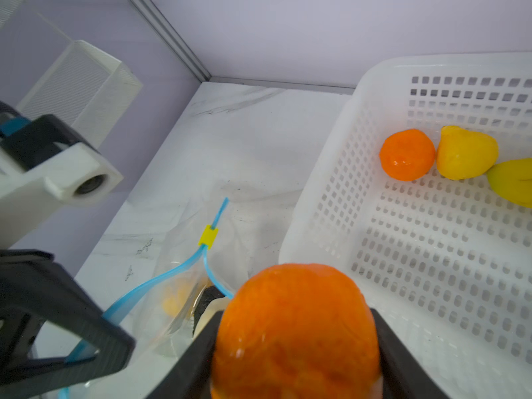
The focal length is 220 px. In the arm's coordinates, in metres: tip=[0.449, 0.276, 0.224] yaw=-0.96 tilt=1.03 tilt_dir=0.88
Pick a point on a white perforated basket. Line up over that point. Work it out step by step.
White perforated basket: pixel (489, 279)
Where the gripper would land: (291, 320)
Error right in the image ≈ 0.130 m
Error up in the image ≈ 0.035 m
Image right, in the arm's axes = (cos(yaw), sin(yaw)) = (cos(-0.96), sin(-0.96)) = (0.574, -0.819)
Image up, in the arm's axes = (-sin(yaw), cos(yaw)) = (0.819, 0.574)
Move = error right × image right + error up × image up = 0.130 × (0.574, -0.819) + 0.035 × (0.819, 0.574) = (0.103, -0.086) m
Target = tip + move = (0.449, 0.276) + (0.103, -0.086) = (0.552, 0.190) m
Length of the move = √(0.103² + (-0.086)²) = 0.134 m
Lined up already (within 0.02 m)? 0.134 ≥ 0.02, so no
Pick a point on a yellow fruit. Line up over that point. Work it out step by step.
Yellow fruit: pixel (467, 150)
Where the gripper would land: (291, 320)
Error right in the image ≈ 0.137 m
Error up in the image ≈ 0.145 m
Image right, in the arm's axes = (cos(yaw), sin(yaw)) = (cos(-0.96), sin(-0.96)) = (0.574, -0.819)
Image up, in the arm's axes = (-sin(yaw), cos(yaw)) = (0.819, 0.574)
Move = error right × image right + error up × image up = 0.137 × (0.574, -0.819) + 0.145 × (0.819, 0.574) = (0.197, -0.029) m
Target = tip + move = (0.449, 0.276) + (0.197, -0.029) = (0.646, 0.247) m
Length of the move = √(0.197² + (-0.029)²) = 0.199 m
Lined up already (within 0.02 m)? 0.199 ≥ 0.02, so no
